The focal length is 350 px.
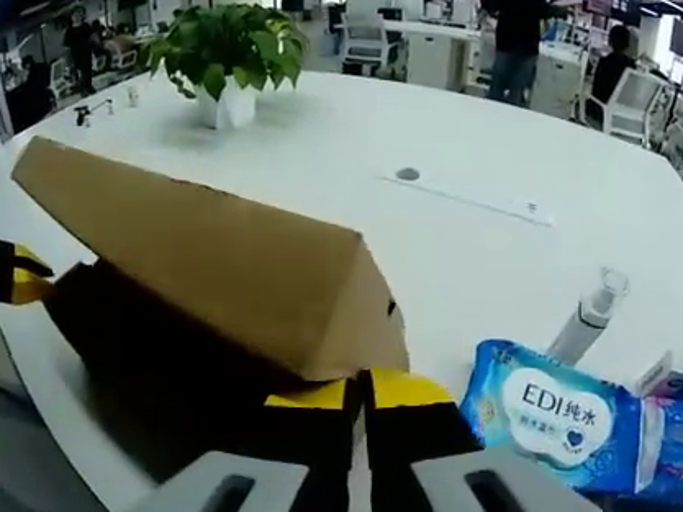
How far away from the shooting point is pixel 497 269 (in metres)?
0.389

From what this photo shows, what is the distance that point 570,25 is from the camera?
3.167 m

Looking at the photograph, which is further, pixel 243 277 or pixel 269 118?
pixel 269 118

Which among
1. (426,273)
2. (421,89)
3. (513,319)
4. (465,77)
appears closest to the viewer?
(513,319)

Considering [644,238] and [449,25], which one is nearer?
[644,238]

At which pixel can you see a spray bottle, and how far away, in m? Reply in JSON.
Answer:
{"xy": [587, 313], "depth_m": 0.223}

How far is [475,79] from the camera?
108.16 inches

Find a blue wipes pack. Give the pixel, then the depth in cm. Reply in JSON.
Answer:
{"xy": [575, 422], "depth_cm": 20.6}

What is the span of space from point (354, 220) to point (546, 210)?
1.010ft

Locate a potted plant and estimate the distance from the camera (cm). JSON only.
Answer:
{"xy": [223, 61], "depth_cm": 58.7}

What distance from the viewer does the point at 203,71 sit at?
0.586 meters

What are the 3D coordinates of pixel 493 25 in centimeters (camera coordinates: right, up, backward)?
(122.0, 182.3, -210.4)

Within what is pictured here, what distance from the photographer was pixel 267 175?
559mm

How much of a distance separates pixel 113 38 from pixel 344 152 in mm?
6154

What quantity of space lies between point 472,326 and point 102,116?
1.268m

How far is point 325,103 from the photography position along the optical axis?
2.762ft

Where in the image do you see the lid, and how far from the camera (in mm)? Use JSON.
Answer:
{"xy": [207, 265], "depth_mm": 102}

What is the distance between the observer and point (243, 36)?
57.8cm

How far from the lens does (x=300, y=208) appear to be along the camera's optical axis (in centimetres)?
48.7

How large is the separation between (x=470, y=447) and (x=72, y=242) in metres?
0.590

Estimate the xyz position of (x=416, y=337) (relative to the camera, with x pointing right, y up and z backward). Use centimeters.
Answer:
(7.2, -8.1, -32.5)
